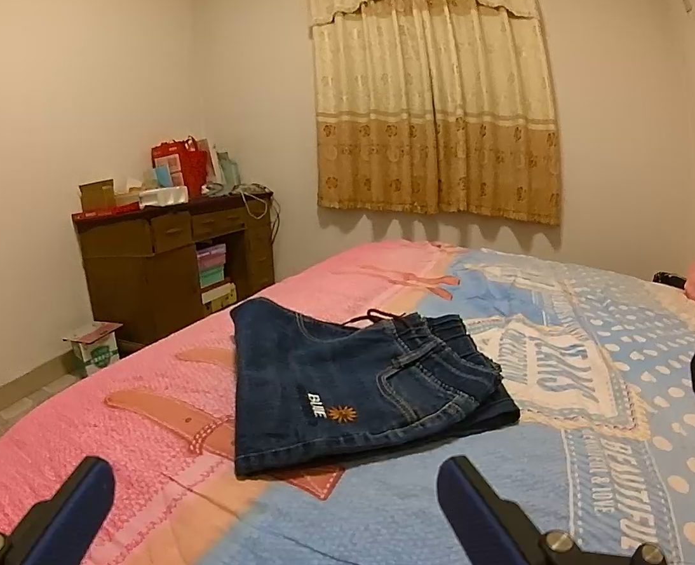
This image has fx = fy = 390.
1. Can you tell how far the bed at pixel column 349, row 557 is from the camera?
~21.9 cm
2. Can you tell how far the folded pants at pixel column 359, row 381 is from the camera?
~40.9 cm
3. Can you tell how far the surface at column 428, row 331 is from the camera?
~49.3 cm
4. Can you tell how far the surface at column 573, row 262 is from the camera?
~202.6 cm
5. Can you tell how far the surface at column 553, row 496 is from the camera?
~26.8 cm
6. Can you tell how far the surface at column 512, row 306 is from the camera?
~74.4 cm
